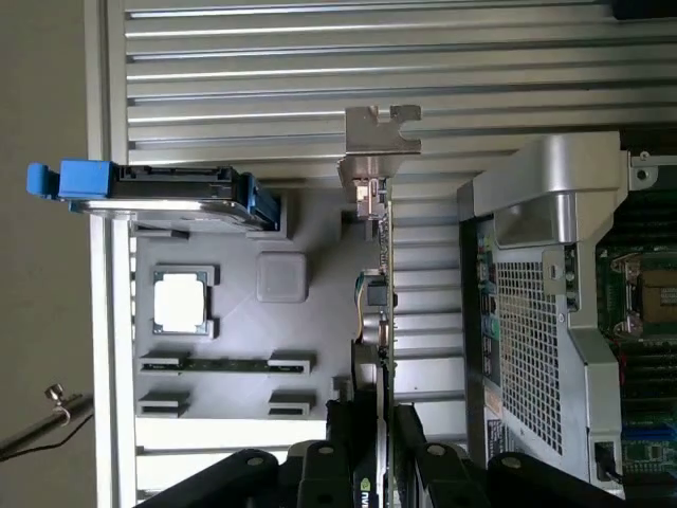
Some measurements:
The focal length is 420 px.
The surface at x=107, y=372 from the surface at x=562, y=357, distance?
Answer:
369 millimetres
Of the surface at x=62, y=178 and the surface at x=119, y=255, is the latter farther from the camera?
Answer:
yes
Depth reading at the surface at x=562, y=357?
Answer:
230 millimetres
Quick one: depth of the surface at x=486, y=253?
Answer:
342 millimetres
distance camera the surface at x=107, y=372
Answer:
377 millimetres
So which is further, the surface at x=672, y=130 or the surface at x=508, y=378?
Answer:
the surface at x=508, y=378
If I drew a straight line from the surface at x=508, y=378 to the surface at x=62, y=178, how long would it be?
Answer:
315 millimetres
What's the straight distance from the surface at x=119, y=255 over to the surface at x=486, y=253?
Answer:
326 millimetres
